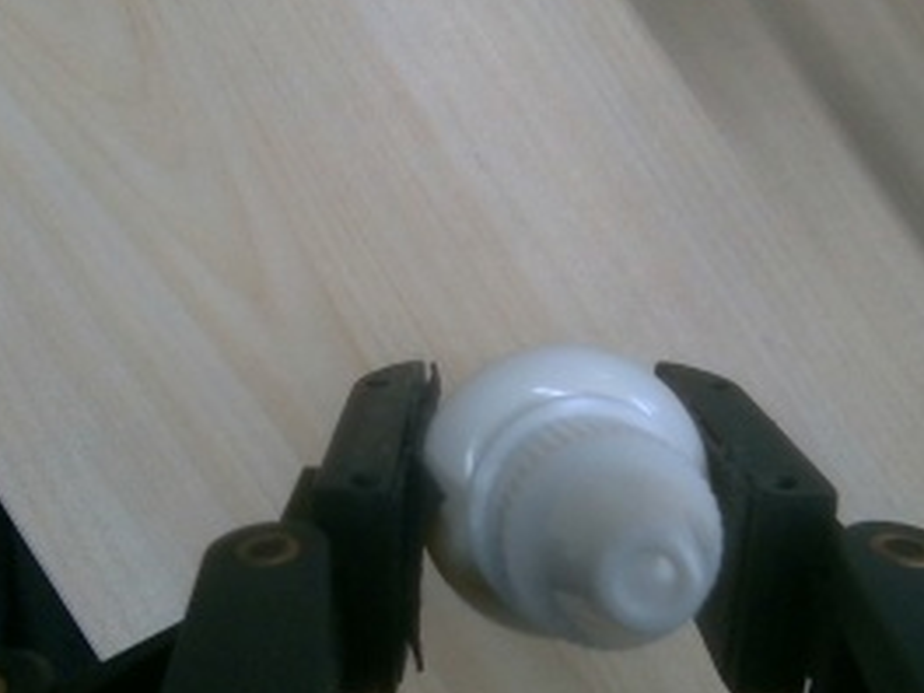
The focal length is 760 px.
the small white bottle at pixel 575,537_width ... 1.0 inches.
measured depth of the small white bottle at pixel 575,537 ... 2.6 inches.
